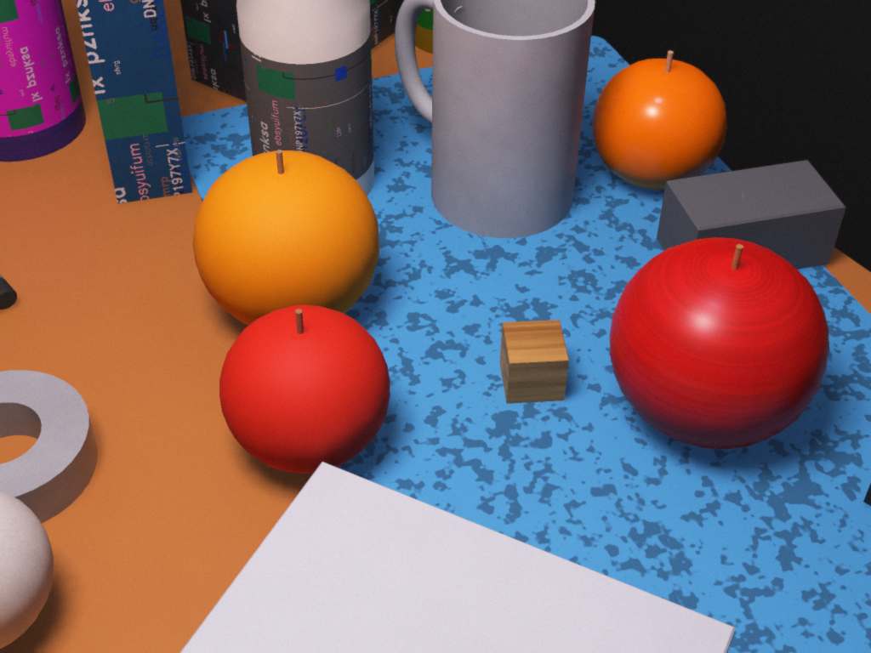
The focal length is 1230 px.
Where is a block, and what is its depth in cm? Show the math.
Pixel: (756, 211)
Endpoints: (663, 195), (842, 220)
Apparent span = √((842 - 663)² + (220 - 195)²) = 181 px
Actual span ≈ 8.0 cm
Depth = focal length × actual span / apparent span = 1230 × 8.0 / 181 = 54.4 cm
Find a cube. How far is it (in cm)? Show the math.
Pixel: (533, 361)
Endpoints: (532, 321), (536, 401)
Apparent span = √((536 - 532)² + (401 - 321)²) = 80 px
Actual span ≈ 3.3 cm
Depth = focal length × actual span / apparent span = 1230 × 3.3 / 80 = 50.7 cm
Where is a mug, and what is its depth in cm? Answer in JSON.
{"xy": [501, 108], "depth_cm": 53.5}
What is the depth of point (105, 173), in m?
0.62
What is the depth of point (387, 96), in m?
0.67
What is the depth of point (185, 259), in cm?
57.1
